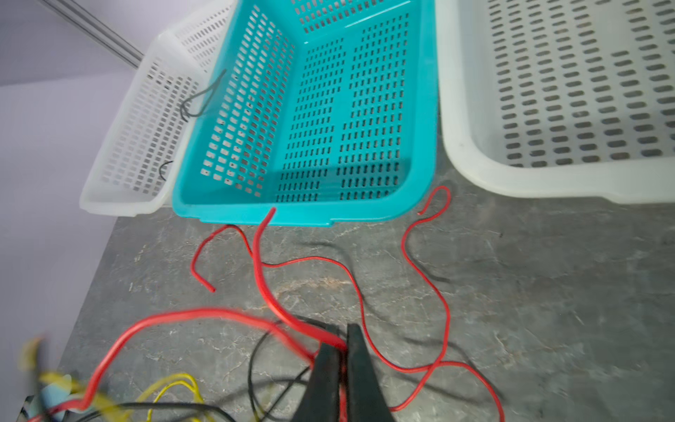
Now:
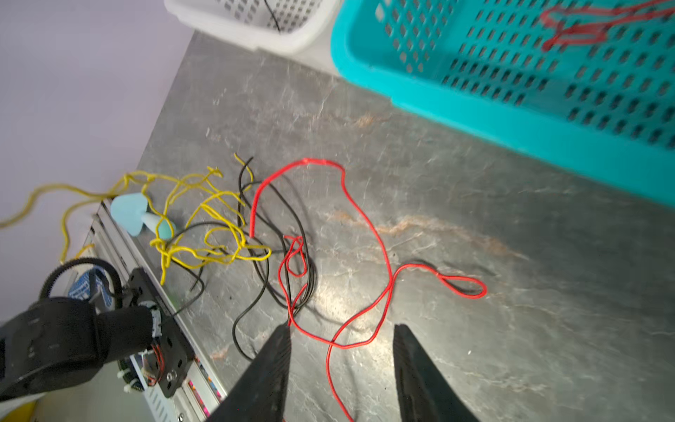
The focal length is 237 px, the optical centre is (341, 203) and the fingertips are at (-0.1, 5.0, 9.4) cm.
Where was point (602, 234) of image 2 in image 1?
[378, 246]
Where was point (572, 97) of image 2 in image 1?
[340, 174]
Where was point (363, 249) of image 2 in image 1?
[254, 331]
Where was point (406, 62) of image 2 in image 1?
[243, 188]
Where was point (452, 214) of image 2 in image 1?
[303, 272]
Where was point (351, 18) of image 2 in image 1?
[182, 178]
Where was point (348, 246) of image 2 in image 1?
[244, 334]
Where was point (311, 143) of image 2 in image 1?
[208, 261]
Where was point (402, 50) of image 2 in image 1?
[235, 183]
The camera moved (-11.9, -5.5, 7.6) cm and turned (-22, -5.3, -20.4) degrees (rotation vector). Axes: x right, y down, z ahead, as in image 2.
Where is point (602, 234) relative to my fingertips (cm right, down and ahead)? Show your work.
Match in image 1: (378, 246)
Lens distortion: small
With the camera's turn undone = (378, 246) rotated by (22, 5.3, 20.4) degrees = (399, 170)
Parallax in x = 399 − 602 = -203 px
Pixels from centre = 399 − 341 = 58 px
Depth = (focal length × move right − pixels from centre × move ahead) ÷ parallax = (237 × (-11.9) − 58 × 7.6) ÷ (-203) = (-2820.3 − 440.8) ÷ (-203) = -3261.1 ÷ (-203) = 16.1 cm
Right of the camera = (x − centre x) × depth ÷ focal length = (602 − 341) × 16.1 ÷ 237 = 17.7 cm
Down from the camera = (y − centre y) × depth ÷ focal length = (234 − 203) × 16.1 ÷ 237 = 2.1 cm
From the fingertips = (right, down, depth) − fingertips = (17.7, 2.1, 16.1) − (-0.1, 5.0, 9.4) = (17.8, -2.9, 6.7) cm
Would closing now pinch that exact spot? no
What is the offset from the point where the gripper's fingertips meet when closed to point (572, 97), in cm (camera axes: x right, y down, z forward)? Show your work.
Match in image 1: (340, 174)
Lens distortion: small
With the camera's turn undone = (340, 174) rotated by (22, 5.3, 20.4) degrees = (392, 79)
Parallax in x = 392 − 572 = -180 px
Pixels from centre = 392 − 341 = 51 px
Depth = (focal length × move right − pixels from centre × move ahead) ÷ parallax = (237 × (-11.9) − 51 × 7.6) ÷ (-180) = (-2820.3 − 387.6) ÷ (-180) = -3207.9 ÷ (-180) = 17.8 cm
Right of the camera ≈ 17.4 cm
Down from the camera ≈ -7.4 cm
From the fingertips = (right, down, depth) − fingertips = (17.4, -7.4, 17.8) − (-0.1, 5.0, 9.4) = (17.5, -12.4, 8.4) cm
Would closing now pinch that exact spot? no
